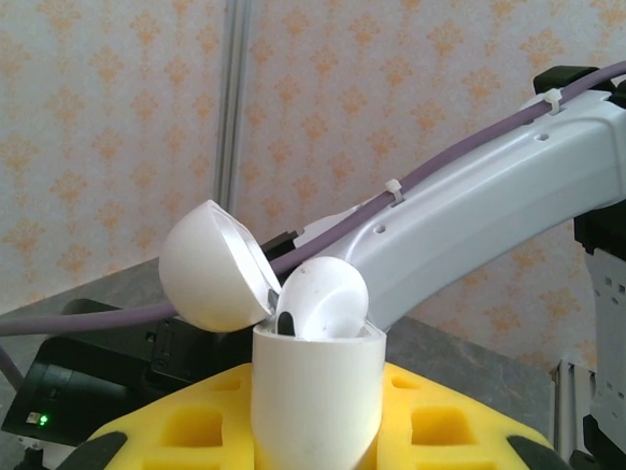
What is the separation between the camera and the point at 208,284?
6.0cm

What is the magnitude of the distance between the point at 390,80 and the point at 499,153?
0.57 metres

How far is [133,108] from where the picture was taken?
0.71m

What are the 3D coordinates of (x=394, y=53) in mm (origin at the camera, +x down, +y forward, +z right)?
(-309, 715, 138)

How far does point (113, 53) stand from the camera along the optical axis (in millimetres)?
652

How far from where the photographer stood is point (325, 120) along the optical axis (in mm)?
808

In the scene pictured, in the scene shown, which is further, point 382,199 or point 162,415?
point 382,199

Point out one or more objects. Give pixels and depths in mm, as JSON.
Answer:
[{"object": "white charging case", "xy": [317, 403], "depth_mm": 57}]

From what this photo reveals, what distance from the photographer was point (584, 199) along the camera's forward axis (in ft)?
0.70

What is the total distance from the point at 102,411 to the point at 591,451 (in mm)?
426

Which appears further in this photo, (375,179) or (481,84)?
(375,179)

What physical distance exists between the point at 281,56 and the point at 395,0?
238 mm

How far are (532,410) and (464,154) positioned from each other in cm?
50.2

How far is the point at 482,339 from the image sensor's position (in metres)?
0.76

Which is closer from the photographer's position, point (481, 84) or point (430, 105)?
point (481, 84)

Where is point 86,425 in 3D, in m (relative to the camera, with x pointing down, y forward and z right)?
(0.091, 0.199, -0.108)

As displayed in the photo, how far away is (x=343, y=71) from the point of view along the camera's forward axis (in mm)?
766

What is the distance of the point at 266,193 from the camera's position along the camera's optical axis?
0.92 metres
